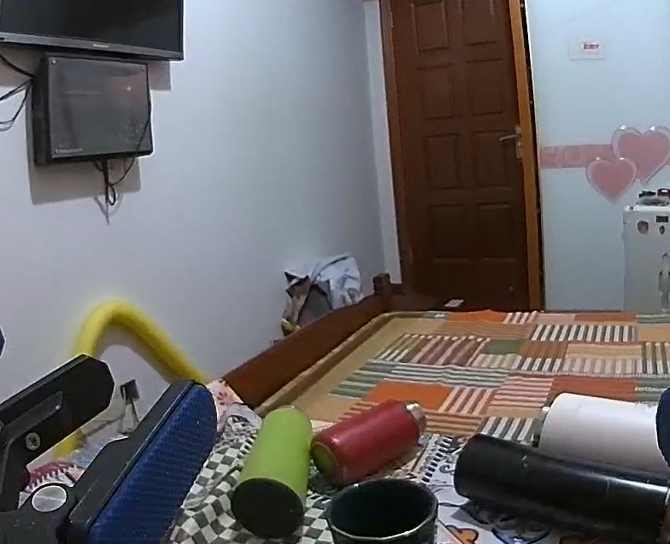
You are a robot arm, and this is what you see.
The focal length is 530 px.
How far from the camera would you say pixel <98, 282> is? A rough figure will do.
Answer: Approximately 1.46 meters
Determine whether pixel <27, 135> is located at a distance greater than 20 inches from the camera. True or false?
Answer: True
